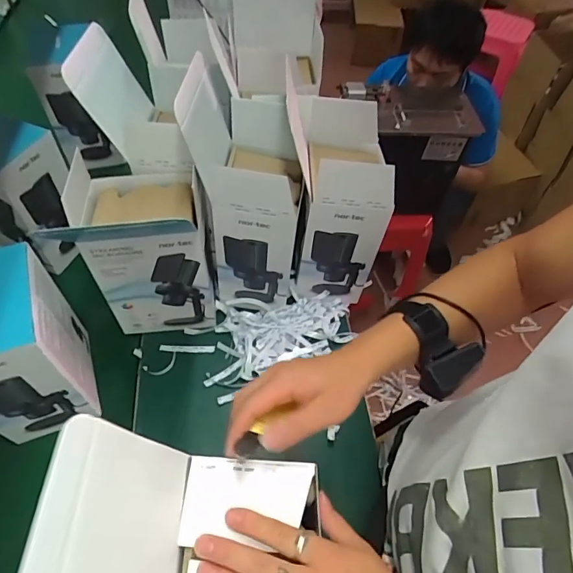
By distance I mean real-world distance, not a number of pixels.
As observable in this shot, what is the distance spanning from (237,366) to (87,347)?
0.240 metres

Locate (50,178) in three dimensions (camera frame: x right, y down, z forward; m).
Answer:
(-0.376, -0.172, 0.677)

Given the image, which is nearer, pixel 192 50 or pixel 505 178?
pixel 192 50

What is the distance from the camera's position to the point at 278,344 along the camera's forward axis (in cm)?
69.1

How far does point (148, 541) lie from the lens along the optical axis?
31.9 cm

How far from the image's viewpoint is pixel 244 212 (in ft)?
1.830

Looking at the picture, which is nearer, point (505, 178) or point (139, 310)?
point (139, 310)

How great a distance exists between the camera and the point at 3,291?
50.4 cm

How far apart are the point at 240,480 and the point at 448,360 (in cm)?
22.2

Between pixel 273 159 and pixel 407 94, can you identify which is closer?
pixel 273 159

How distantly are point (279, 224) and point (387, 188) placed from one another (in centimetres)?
14.6

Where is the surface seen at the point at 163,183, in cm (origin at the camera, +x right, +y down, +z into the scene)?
(-17.3, -14.4, 59.6)

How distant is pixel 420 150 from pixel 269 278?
65.2 cm

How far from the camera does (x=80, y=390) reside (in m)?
0.553

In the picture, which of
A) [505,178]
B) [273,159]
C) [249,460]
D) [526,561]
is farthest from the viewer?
[505,178]

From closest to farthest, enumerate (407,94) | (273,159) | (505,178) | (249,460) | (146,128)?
1. (249,460)
2. (146,128)
3. (273,159)
4. (407,94)
5. (505,178)

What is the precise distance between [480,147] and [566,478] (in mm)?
1249

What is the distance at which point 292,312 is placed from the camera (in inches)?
28.53

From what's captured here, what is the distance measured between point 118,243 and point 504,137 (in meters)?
1.699

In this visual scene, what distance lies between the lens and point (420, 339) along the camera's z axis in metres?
0.410

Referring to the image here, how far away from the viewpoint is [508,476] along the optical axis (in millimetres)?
321

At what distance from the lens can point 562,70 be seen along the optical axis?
5.019ft

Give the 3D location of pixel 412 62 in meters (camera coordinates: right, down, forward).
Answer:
(0.336, -0.598, 1.134)
